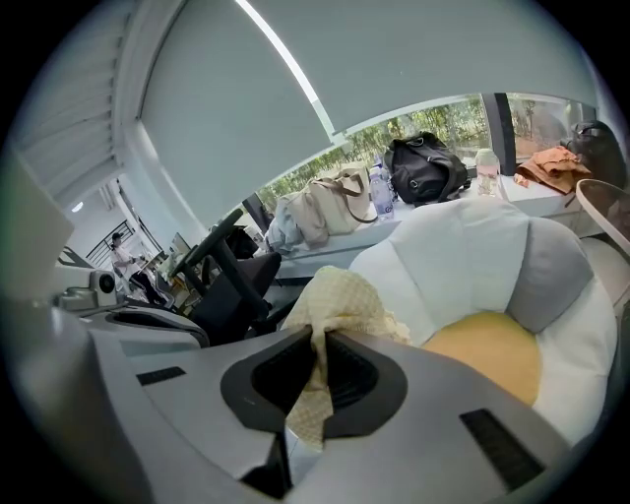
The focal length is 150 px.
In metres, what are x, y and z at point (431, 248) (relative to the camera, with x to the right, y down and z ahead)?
(0.352, -0.016, 0.393)

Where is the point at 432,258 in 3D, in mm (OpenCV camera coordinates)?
(354, 15, 390)

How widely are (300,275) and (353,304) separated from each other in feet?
3.207

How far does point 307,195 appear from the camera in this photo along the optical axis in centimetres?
62.5

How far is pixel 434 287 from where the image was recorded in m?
0.383

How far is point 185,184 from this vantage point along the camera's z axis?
1125 millimetres

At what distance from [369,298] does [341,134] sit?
2.454ft

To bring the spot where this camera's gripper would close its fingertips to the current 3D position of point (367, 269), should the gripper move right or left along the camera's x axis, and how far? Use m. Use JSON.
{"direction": "right", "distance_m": 0.165}

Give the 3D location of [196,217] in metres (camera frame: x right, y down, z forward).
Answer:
(-1.404, -0.423, 1.412)

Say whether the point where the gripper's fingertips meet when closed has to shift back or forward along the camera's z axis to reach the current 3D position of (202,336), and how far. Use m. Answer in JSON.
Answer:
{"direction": "back", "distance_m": 0.026}

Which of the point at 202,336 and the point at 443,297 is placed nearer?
the point at 202,336

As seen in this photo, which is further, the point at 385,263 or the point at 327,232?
the point at 327,232

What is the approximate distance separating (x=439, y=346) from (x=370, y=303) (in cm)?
42.6

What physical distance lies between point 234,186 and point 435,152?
123.0 cm

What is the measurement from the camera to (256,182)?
0.880m

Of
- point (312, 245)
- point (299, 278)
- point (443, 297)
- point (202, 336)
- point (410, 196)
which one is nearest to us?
point (202, 336)

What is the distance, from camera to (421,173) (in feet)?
1.628

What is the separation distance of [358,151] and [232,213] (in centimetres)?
89.1

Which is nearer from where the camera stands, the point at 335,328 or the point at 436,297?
the point at 335,328

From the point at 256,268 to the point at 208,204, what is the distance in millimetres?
1098

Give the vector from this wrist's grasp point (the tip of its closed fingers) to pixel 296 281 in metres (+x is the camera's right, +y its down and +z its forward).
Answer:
(-0.155, 0.161, 1.026)

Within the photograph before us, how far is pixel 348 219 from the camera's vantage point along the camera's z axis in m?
0.635

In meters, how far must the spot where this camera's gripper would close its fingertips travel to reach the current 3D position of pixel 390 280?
0.387

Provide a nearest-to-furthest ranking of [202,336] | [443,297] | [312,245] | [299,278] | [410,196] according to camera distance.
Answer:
[202,336] → [443,297] → [410,196] → [312,245] → [299,278]

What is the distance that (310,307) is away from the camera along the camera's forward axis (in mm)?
114

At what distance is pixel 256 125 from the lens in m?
0.628

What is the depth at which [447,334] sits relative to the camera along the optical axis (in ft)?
1.071
